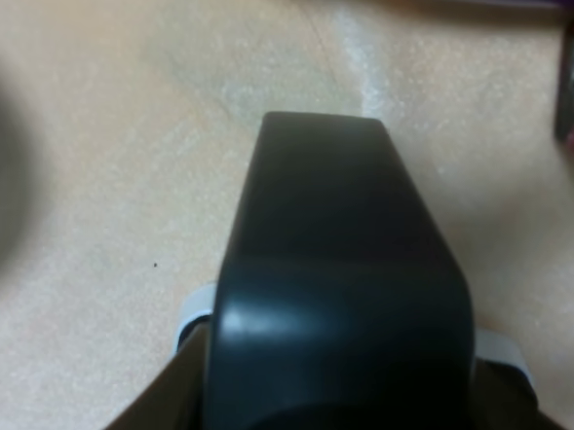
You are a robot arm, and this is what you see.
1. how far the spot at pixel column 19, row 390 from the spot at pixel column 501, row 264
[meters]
0.19 metres
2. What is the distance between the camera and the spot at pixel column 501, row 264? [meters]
0.21 metres
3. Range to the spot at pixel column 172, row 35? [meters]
0.18 metres
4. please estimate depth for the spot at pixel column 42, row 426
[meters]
0.24 metres
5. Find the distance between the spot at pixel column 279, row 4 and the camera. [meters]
0.18 metres
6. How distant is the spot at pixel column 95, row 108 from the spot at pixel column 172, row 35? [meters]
0.03 metres
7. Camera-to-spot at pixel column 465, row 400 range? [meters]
0.08 metres
